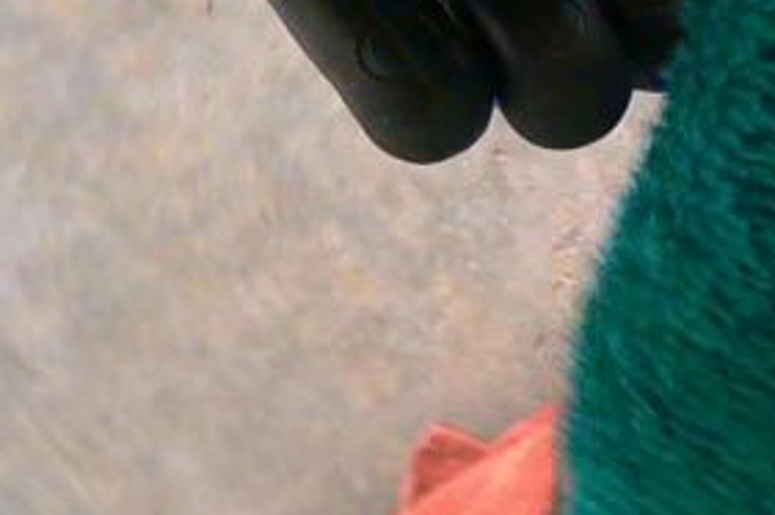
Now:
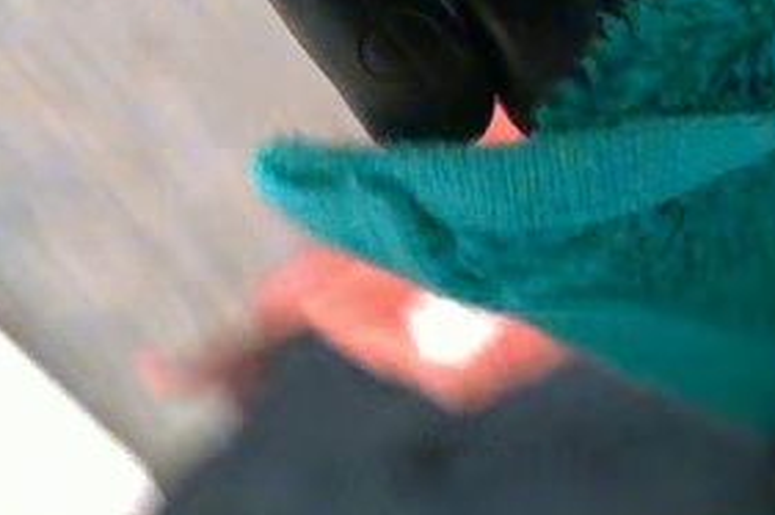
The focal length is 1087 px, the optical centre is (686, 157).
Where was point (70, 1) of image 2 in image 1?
[99, 372]
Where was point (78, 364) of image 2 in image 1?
out of view
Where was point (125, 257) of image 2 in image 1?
out of view
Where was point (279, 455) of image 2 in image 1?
out of view
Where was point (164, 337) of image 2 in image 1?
out of view
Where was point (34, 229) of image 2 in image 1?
out of view
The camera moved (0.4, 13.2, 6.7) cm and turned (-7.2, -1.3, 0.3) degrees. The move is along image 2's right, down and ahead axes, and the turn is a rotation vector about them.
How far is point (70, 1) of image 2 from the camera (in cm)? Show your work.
Same point in image 1: (99, 372)
Lens distortion: small
Without the rotation = (99, 372) rotated by (7.2, 1.3, -0.3) degrees = (141, 234)
Disparity in y = 234 - 1 = 233 px
Pixels from centre = 234 - 157 = 77 px
Depth = (focal length · move down - pixels from centre · move ahead) / disparity = (1087 · 13.2 - 77 · 6.7) / 233 = (14348.4 - 515.9) / 233 = 13832.5 / 233 = 59.4 cm
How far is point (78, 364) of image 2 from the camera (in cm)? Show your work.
Same point in image 1: out of view, so can't triangulate
Depth by eye ≈ 62.5 cm
